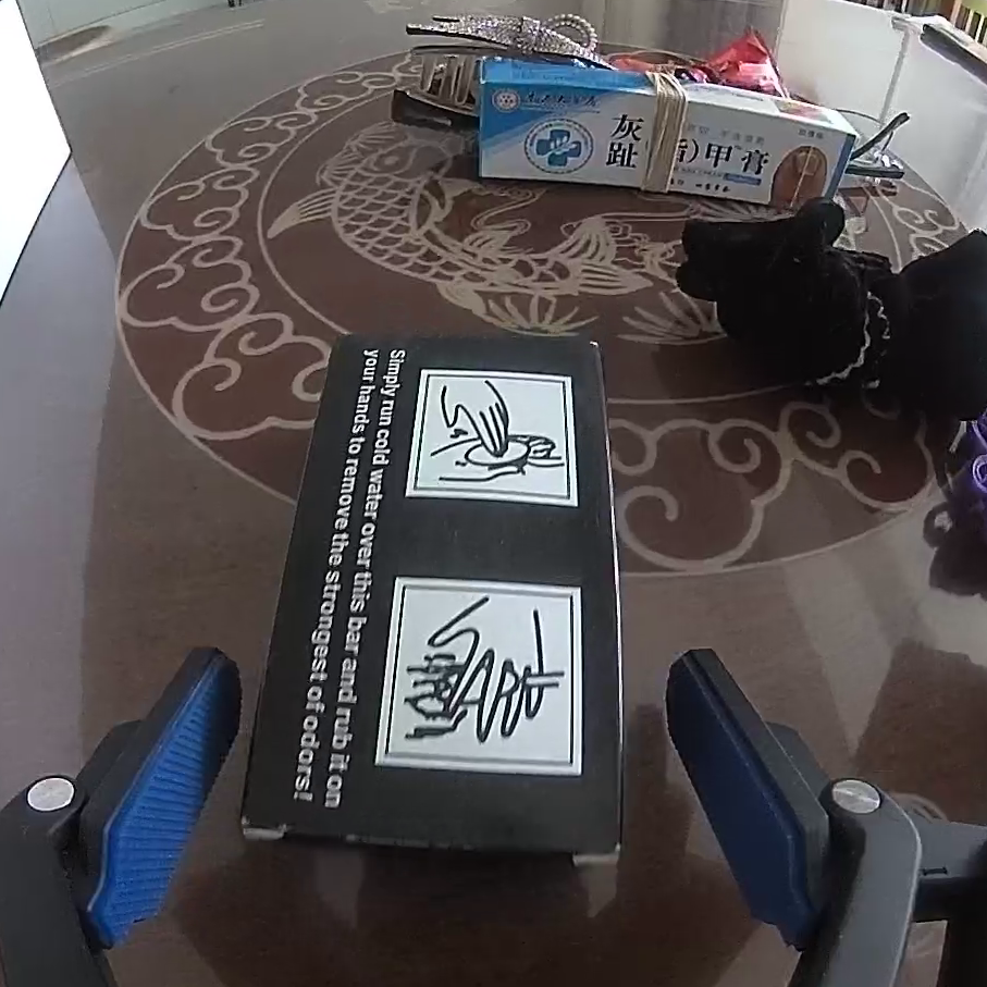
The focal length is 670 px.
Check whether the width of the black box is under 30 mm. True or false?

False.

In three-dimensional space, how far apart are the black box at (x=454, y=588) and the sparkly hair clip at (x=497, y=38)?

Approximately 204 mm.

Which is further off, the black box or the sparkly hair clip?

The sparkly hair clip.

